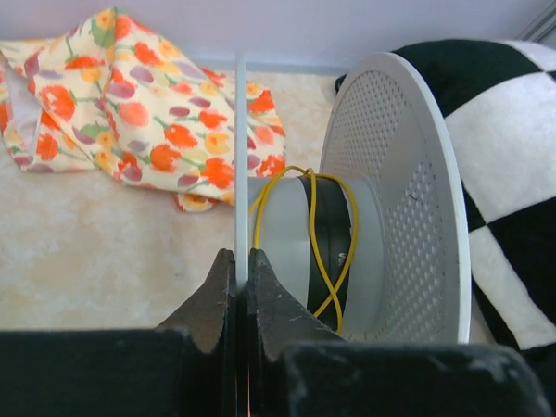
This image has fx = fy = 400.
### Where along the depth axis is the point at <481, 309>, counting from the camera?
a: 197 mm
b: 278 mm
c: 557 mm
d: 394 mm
c

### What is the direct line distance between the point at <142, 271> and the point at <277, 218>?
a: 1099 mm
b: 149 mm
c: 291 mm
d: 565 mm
c

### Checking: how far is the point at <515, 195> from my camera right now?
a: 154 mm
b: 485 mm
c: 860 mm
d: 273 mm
b

